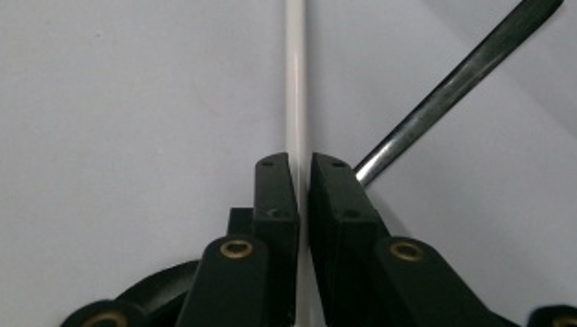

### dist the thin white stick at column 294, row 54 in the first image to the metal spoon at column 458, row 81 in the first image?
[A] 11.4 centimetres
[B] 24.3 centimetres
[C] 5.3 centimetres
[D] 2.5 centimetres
C

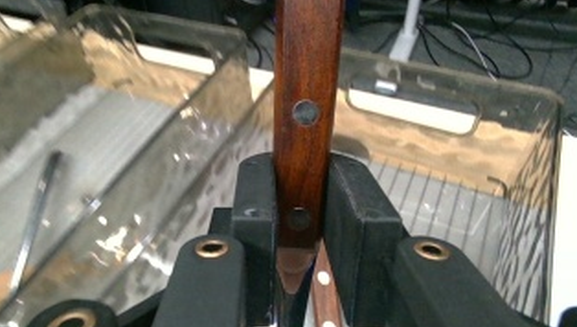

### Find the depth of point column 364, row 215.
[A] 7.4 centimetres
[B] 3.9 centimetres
A

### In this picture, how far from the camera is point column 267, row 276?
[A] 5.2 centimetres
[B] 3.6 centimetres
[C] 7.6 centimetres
C

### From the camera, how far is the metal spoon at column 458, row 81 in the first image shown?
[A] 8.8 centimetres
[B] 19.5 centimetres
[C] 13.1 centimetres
C

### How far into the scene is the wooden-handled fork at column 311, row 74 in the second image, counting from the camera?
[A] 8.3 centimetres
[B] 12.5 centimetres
A

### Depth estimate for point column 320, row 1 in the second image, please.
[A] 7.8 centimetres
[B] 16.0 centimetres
A

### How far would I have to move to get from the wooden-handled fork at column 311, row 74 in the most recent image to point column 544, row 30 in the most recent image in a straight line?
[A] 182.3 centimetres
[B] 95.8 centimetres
A

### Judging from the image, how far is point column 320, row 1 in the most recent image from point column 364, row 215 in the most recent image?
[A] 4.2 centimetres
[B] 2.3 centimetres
A

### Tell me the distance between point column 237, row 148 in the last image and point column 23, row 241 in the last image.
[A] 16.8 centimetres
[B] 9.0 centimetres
A

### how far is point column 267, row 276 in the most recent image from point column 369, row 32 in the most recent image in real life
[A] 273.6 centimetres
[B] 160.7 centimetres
B

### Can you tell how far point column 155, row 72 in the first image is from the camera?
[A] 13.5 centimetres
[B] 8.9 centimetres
A

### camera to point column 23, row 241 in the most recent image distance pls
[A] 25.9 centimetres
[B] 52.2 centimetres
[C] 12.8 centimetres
A

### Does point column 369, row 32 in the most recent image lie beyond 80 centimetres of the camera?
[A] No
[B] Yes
B

